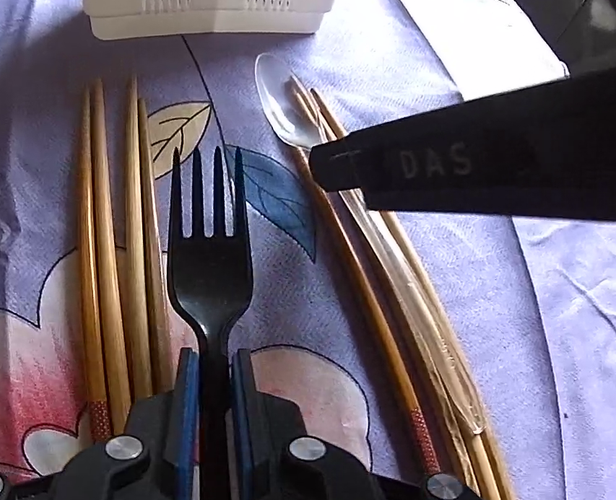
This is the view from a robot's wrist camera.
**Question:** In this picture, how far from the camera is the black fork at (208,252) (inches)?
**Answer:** Approx. 5.5 in.

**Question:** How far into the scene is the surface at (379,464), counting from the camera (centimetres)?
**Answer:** Approx. 15.4 cm.

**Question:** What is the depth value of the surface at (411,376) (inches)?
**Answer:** Approx. 6.8 in.

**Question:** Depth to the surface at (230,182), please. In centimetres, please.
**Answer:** Approx. 18.6 cm.

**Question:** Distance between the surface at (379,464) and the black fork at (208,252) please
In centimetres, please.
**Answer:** Approx. 10.2 cm.

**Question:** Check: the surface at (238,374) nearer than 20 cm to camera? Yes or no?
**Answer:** Yes.

